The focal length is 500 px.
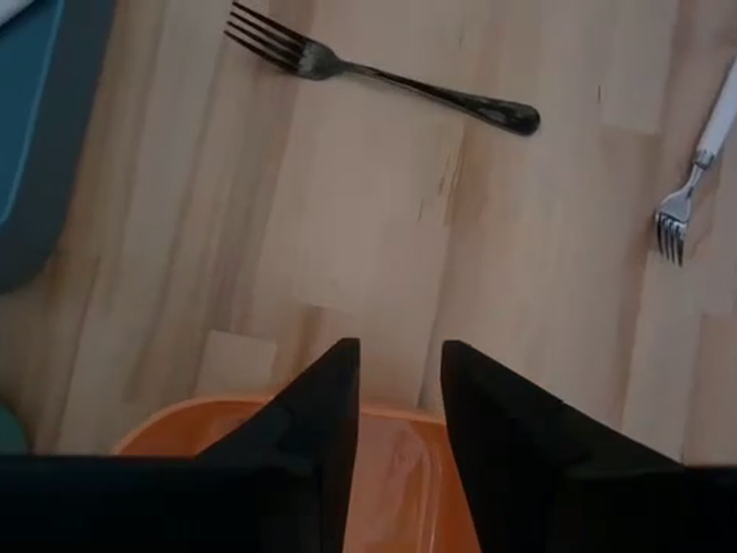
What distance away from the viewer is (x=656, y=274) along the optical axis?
0.338m

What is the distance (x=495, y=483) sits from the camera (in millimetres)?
78

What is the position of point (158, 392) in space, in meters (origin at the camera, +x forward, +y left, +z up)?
(0.291, 0.124, -0.069)

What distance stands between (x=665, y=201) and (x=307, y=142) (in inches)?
9.67

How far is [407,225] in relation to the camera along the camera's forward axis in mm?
317

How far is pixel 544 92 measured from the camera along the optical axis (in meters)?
0.334

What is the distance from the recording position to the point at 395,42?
0.322 metres

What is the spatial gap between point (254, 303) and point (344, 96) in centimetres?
14.2

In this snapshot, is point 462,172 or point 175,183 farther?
point 462,172

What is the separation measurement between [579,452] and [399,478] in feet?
0.865

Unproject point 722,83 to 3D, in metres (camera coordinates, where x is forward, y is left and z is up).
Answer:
(0.353, -0.251, 0.137)

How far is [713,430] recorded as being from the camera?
337 millimetres

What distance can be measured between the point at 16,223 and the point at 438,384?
241 mm

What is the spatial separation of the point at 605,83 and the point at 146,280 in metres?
0.327

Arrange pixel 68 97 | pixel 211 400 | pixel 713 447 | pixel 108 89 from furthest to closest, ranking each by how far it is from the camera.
pixel 713 447, pixel 108 89, pixel 68 97, pixel 211 400

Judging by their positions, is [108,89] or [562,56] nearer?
[108,89]

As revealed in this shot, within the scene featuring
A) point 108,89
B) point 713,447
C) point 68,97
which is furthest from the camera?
point 713,447

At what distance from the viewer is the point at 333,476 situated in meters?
0.068

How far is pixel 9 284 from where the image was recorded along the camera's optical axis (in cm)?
26.0

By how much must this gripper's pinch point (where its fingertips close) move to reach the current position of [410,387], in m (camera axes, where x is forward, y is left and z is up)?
(0.202, -0.017, -0.049)

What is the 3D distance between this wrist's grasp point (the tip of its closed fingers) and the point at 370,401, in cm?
20.3

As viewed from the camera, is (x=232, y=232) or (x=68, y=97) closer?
(x=68, y=97)

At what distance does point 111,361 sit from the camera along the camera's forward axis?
28.8cm

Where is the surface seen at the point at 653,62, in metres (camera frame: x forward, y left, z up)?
(0.347, -0.198, 0.149)

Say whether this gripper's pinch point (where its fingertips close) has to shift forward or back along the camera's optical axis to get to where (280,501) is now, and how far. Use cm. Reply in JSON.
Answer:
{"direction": "back", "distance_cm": 7.0}

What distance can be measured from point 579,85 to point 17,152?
1.168ft

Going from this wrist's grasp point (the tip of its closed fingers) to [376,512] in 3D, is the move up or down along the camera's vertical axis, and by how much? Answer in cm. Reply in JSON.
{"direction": "down", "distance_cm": 12.3}
